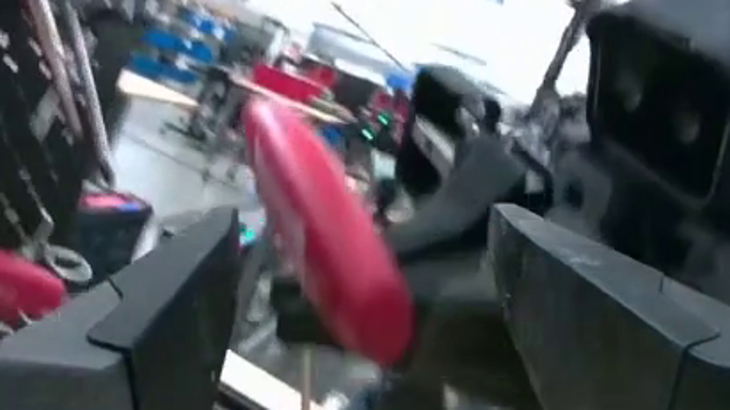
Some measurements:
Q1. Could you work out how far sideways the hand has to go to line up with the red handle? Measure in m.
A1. 0.01 m left.

